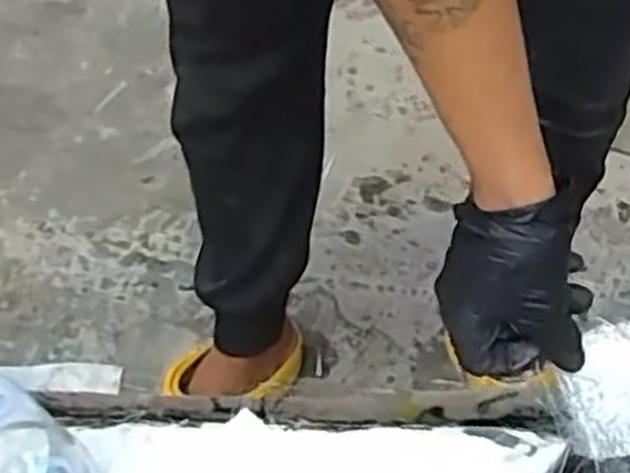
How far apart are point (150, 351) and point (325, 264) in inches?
8.66

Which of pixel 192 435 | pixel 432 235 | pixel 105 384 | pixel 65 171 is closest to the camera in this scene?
pixel 192 435

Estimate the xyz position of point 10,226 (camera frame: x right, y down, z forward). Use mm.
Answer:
(-375, -13, 1082)

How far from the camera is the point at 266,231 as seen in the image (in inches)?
27.78

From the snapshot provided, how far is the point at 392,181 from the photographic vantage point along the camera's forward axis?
3.534 feet

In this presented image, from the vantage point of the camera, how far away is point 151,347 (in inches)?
37.24

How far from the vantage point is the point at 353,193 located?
1063mm

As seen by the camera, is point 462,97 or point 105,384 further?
point 105,384

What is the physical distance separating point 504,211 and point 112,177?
785 mm

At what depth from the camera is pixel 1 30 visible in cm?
134.6

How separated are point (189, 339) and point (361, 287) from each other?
0.203 metres

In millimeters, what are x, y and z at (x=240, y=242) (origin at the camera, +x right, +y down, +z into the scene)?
(-62, 5, 720)

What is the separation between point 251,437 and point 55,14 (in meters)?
1.046

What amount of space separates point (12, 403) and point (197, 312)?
48.3cm

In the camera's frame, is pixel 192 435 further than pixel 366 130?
No

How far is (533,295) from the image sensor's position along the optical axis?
1.448ft

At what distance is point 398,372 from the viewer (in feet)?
2.959

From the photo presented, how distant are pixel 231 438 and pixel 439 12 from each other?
28.7 cm

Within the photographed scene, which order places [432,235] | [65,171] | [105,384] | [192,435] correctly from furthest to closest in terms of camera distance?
1. [65,171]
2. [432,235]
3. [105,384]
4. [192,435]

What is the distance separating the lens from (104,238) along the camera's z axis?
1.057 metres

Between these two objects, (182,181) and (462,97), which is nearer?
(462,97)

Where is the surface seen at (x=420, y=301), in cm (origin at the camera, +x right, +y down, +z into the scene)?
(12.2, 7.4, 95.5)

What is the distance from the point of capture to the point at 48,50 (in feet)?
4.258
